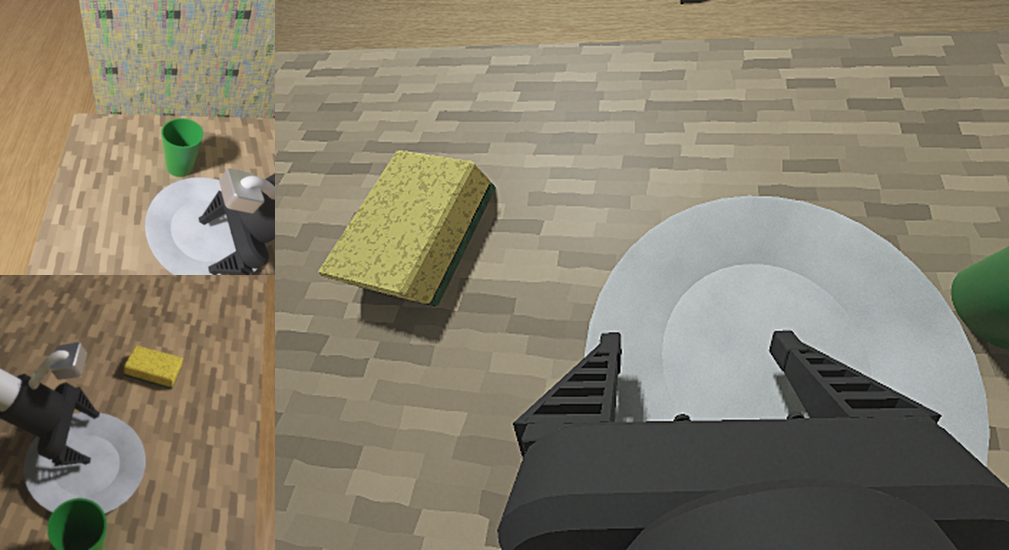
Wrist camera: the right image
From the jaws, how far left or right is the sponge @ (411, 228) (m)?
0.171 m left

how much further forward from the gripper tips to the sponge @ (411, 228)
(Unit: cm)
6.1 cm

